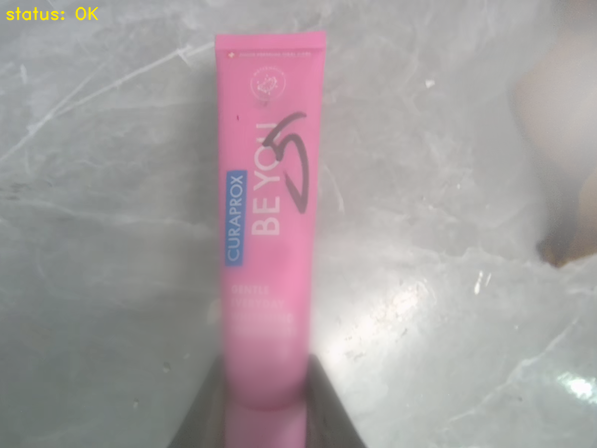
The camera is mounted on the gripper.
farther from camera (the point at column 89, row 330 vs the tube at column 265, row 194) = point at column 89, row 330
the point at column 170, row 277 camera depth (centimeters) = 13
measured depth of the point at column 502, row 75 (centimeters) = 17
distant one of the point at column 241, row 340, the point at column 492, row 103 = point at column 492, row 103
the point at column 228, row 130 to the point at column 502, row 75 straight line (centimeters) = 19
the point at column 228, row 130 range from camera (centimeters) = 8
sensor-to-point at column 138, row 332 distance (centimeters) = 12
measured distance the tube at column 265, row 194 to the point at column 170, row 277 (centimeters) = 8
